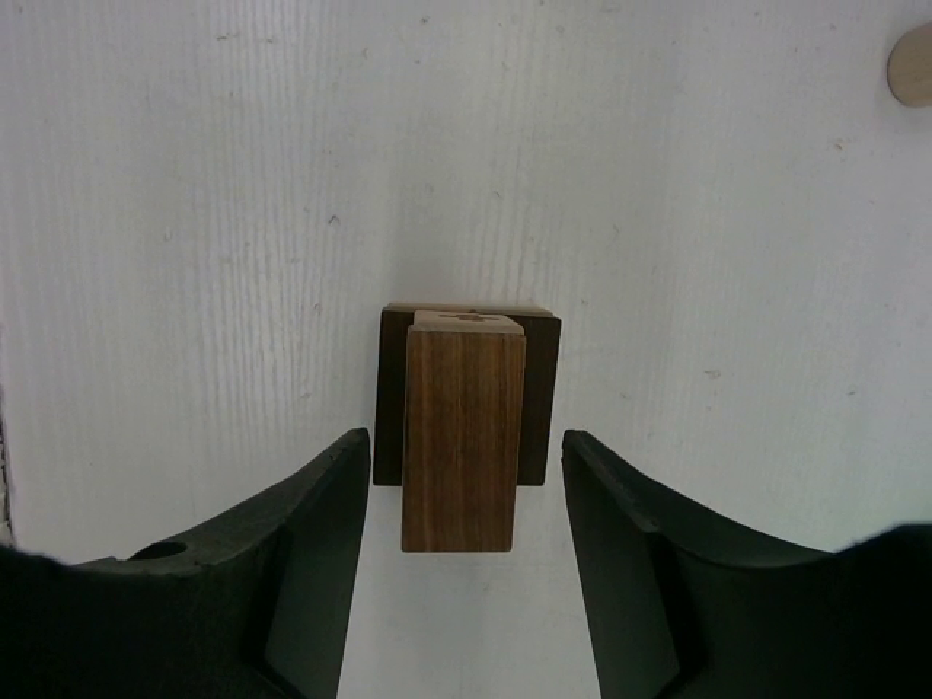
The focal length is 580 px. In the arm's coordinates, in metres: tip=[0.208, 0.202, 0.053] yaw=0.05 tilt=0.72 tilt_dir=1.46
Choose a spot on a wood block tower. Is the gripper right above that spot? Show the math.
Wood block tower: at (463, 437)
Going straight down, the gripper lands at: (472, 427)
Error right in the picture: about -0.003 m
Error up in the picture: about -0.002 m
Picture right, in the arm's axes = (cos(yaw), sin(yaw)) = (cos(0.05), sin(0.05)) = (0.999, 0.050)
Picture up, in the arm's axes = (-sin(yaw), cos(yaw)) = (-0.050, 0.999)
Move = error right * picture right + error up * picture up = -0.003 * (0.999, 0.050) + (-0.002) * (-0.050, 0.999) = (-0.003, -0.002) m
Goal = tip + move = (0.208, 0.202) + (-0.003, -0.002) = (0.205, 0.200) m
Distance to move = sqrt((-0.003)^2 + (-0.002)^2) = 0.004 m
Lined up (within 0.02 m)? 0.004 < 0.02, so yes
